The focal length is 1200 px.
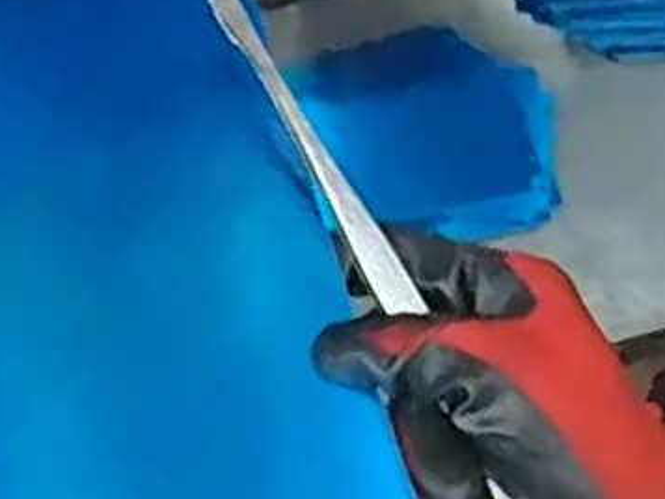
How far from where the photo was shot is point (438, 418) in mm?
372

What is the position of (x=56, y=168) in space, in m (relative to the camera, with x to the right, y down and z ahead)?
(-0.101, -0.030, 0.451)

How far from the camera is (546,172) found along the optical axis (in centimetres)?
63.0

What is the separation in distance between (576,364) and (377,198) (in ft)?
0.927

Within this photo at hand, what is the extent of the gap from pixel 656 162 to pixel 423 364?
0.311 m

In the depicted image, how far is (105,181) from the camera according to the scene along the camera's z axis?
0.451 m

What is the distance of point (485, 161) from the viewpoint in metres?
0.637

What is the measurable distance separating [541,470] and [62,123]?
0.221m

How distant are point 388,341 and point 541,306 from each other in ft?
0.163

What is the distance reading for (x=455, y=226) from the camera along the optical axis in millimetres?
628

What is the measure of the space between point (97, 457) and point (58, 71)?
158 mm

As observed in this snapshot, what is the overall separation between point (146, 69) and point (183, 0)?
3.1 centimetres

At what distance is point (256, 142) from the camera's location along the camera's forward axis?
455 millimetres

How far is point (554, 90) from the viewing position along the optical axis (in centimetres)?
64.9

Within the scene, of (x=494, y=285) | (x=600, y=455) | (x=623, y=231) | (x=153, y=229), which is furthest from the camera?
(x=623, y=231)

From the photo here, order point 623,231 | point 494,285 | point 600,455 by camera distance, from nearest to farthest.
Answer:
point 600,455 → point 494,285 → point 623,231

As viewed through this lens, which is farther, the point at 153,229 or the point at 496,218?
the point at 496,218

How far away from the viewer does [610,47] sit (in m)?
0.657

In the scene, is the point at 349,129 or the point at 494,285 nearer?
the point at 494,285

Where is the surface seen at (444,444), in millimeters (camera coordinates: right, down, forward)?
(35, 61, 373)

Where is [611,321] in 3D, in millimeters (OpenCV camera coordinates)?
(142, 36, 606)

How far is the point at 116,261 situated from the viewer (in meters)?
0.435

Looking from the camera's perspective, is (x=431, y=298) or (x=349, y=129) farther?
(x=349, y=129)
